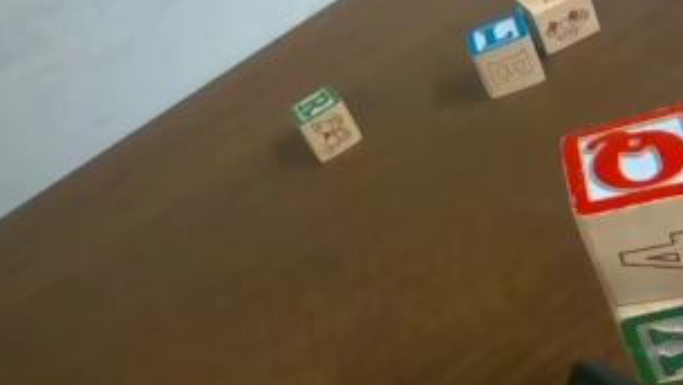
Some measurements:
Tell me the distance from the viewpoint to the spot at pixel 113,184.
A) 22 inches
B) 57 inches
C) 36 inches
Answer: A
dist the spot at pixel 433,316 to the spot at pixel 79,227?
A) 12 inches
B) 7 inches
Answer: A
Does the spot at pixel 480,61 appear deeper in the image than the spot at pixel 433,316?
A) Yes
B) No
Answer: A
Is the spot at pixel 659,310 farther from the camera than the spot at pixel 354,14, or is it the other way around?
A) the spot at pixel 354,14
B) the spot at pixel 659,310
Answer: A
